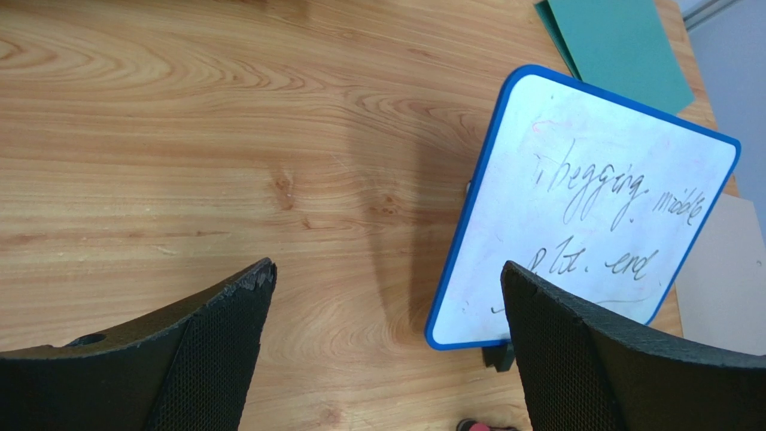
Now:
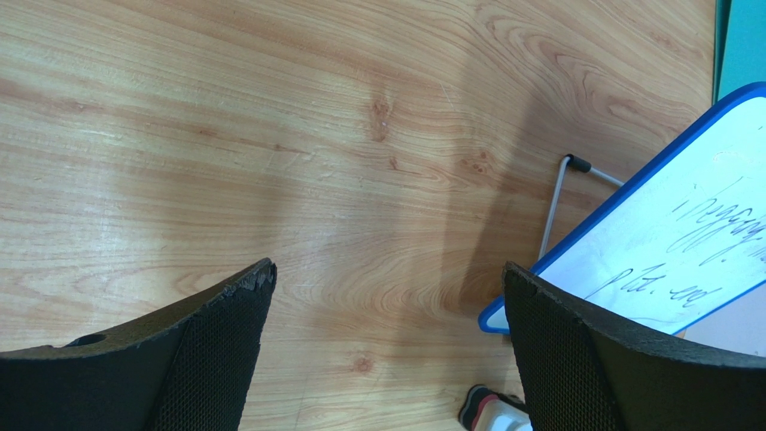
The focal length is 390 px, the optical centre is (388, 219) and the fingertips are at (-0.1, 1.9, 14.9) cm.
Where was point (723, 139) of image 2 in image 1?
[527, 111]
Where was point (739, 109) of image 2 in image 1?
[521, 85]
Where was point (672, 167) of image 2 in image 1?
[503, 144]
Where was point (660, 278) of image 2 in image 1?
[581, 252]
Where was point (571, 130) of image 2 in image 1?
[464, 161]
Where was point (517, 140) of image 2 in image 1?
[417, 181]
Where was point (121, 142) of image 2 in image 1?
[63, 258]
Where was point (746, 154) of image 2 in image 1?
[560, 119]
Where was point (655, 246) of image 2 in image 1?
[548, 220]
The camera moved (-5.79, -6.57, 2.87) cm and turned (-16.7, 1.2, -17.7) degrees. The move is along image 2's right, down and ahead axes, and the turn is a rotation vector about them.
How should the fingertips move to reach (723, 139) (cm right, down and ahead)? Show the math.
In image 1: (527, 111)
Lens distortion: small
Corrected for the turn = (527, 111) rotated by (16.7, -1.2, 17.7) degrees = (581, 32)
Shift in x = 581 - 723 = -142 px
Pixels from centre = 581 - 388 = 193 px
Depth = (focal length * move right - pixels from centre * move ahead) / shift = (390 * (-5.79) - 193 * 2.87) / (-142) = (-2258.1 - 553.91) / (-142) = -2812.01 / (-142) = 19.8 cm
Right of the camera: about 17.3 cm
Down from the camera: about -4.1 cm
Offset = (right, down, depth) - fingertips = (17.3, -4.1, 19.8) - (-0.1, 1.9, 14.9) = (17.4, -6.0, 4.9) cm
Is that point where the fingertips would close? no
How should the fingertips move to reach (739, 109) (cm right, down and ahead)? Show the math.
In image 1: (521, 85)
Lens distortion: small
Corrected for the turn = (521, 85) rotated by (16.7, -1.2, 17.7) degrees = (588, -1)
Shift in x = 588 - 739 = -151 px
Pixels from centre = 588 - 388 = 200 px
Depth = (focal length * move right - pixels from centre * move ahead) / shift = (390 * (-5.79) - 200 * 2.87) / (-151) = (-2258.1 - 574) / (-151) = -2832.1 / (-151) = 18.8 cm
Right of the camera: about 17.2 cm
Down from the camera: about -5.4 cm
Offset = (right, down, depth) - fingertips = (17.2, -5.4, 18.8) - (-0.1, 1.9, 14.9) = (17.3, -7.3, 3.9) cm
Is that point where the fingertips would close? no
